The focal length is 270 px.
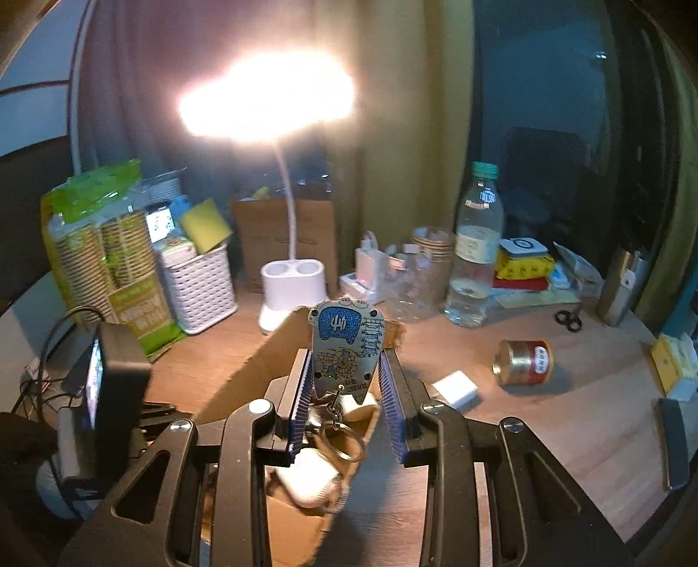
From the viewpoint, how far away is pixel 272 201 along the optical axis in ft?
1.180

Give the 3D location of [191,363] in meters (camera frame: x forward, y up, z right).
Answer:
(0.311, -0.107, -0.208)

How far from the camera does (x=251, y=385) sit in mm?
240

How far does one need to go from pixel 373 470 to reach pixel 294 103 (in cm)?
33.7

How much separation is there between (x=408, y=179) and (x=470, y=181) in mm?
142

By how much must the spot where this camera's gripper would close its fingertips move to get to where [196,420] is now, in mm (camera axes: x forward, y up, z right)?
(43, -72, -121)

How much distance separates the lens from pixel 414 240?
39.7 centimetres

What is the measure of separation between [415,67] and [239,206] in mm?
370

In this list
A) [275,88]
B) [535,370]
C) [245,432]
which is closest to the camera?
[245,432]

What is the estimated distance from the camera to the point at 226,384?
0.695 feet

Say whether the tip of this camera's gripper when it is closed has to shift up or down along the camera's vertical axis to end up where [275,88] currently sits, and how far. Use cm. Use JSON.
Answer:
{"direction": "up", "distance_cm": 20.0}

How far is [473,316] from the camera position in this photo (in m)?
0.369

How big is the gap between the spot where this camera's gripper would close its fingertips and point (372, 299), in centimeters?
29.8

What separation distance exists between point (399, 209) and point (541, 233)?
43.9 cm

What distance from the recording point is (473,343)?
0.346 metres

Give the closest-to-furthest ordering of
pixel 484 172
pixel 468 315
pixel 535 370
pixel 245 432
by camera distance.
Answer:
pixel 245 432, pixel 535 370, pixel 484 172, pixel 468 315

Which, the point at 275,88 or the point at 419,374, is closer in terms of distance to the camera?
the point at 275,88

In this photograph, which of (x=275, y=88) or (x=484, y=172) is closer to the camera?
(x=275, y=88)

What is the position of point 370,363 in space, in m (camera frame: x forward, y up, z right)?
(0.120, -0.036, 0.012)

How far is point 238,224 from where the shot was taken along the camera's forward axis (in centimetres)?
39.6

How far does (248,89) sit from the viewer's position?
168 mm

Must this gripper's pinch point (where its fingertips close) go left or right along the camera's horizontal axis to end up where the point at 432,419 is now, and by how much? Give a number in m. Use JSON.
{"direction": "right", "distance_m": 0.026}

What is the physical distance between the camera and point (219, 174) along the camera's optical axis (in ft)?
1.462

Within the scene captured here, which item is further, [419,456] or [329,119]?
[329,119]

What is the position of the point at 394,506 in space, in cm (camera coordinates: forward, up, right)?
(17.0, -19.0, 4.2)

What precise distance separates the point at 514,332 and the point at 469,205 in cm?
21.0

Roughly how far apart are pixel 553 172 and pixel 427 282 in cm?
53.8
